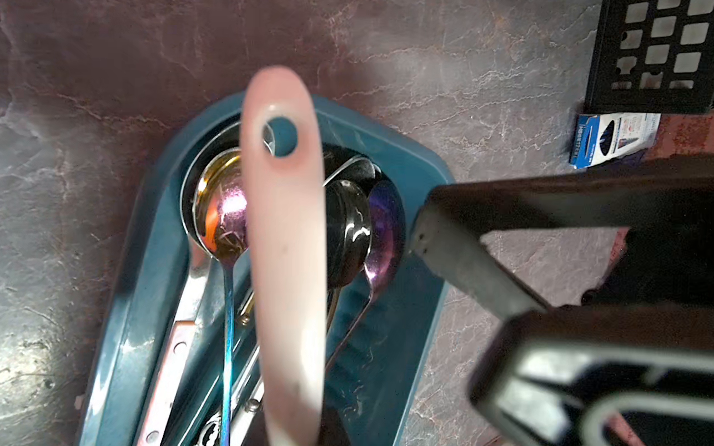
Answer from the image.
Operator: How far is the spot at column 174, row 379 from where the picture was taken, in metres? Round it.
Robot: 0.17 metres
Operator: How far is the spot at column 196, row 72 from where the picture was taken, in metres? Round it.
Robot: 0.16 metres
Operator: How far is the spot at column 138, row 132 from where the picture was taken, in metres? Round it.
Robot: 0.15 metres
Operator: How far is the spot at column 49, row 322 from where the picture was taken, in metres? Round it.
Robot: 0.14 metres
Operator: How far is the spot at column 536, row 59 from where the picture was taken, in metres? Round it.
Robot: 0.34 metres
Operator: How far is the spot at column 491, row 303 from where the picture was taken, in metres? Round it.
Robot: 0.11 metres
